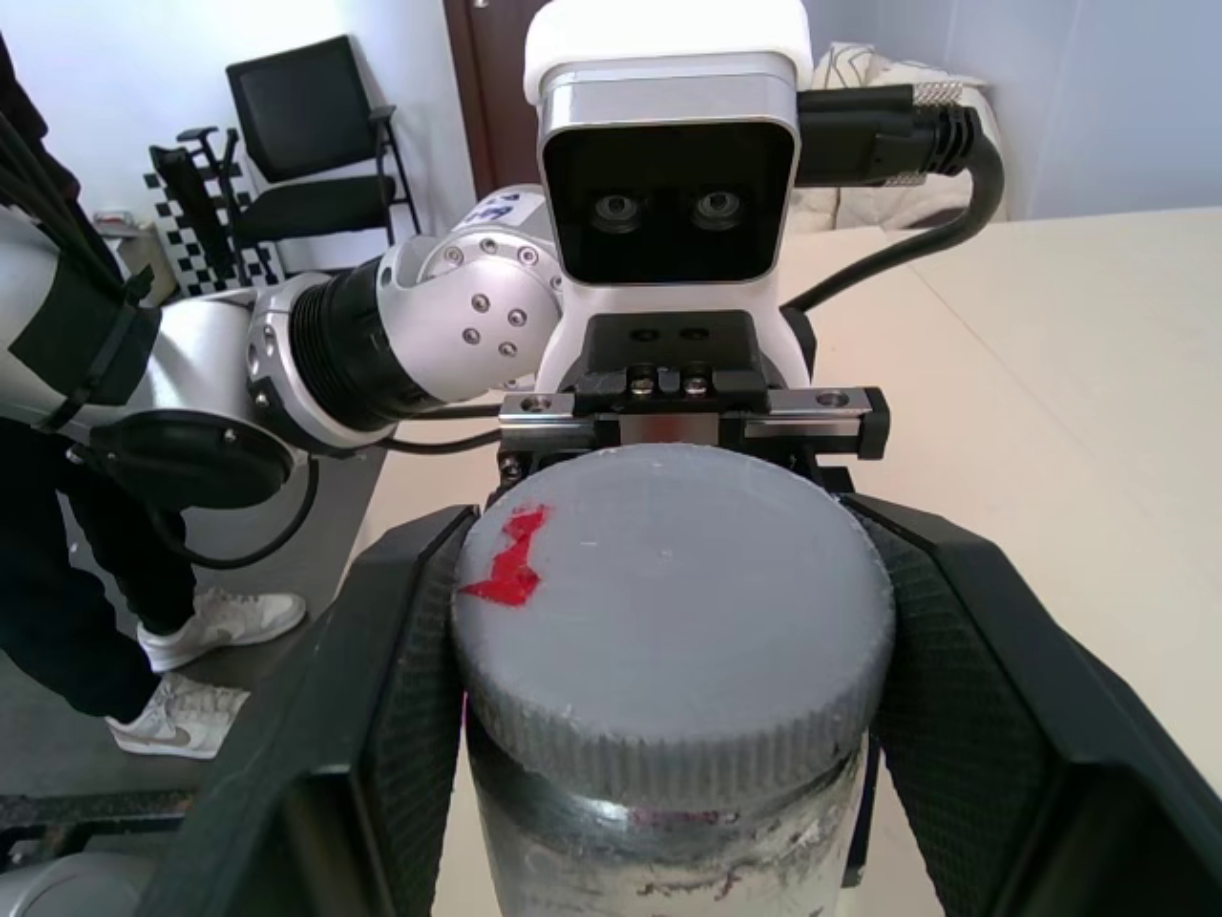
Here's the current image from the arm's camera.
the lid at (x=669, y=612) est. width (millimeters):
44
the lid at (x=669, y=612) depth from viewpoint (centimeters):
7.4
